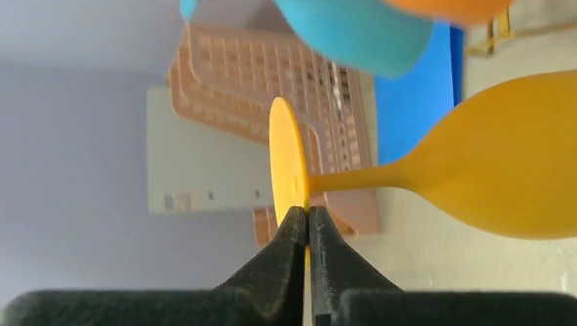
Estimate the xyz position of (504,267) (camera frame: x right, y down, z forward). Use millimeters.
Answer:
(238, 115, 453)

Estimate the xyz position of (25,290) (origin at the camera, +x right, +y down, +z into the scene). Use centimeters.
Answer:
(-48.7, 23.6, 81.0)

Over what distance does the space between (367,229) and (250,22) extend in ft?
1.45

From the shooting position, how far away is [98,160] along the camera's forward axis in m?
0.91

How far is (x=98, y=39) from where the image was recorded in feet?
2.68

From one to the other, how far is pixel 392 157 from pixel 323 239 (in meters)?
0.53

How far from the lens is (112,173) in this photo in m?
0.91

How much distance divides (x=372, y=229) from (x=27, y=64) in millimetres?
760

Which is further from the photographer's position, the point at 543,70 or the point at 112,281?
the point at 112,281

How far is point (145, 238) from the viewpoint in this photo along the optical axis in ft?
2.98

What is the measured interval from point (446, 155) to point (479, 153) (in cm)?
1.2

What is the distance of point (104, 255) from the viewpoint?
34.36 inches

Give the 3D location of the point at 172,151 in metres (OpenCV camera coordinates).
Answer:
(-0.205, -0.020, 0.773)

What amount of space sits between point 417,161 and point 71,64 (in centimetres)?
90.5

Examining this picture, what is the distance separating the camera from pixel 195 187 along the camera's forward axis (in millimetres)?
785

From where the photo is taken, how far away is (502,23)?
44.8 cm

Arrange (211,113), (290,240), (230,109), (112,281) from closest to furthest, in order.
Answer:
1. (290,240)
2. (230,109)
3. (211,113)
4. (112,281)

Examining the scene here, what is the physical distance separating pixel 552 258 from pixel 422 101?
0.809 ft

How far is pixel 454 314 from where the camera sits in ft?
0.10

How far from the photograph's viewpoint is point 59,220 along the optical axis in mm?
856

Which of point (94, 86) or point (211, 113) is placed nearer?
point (211, 113)

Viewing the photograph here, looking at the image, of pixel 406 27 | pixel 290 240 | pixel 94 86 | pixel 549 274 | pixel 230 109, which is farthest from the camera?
pixel 94 86

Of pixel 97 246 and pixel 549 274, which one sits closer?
pixel 549 274
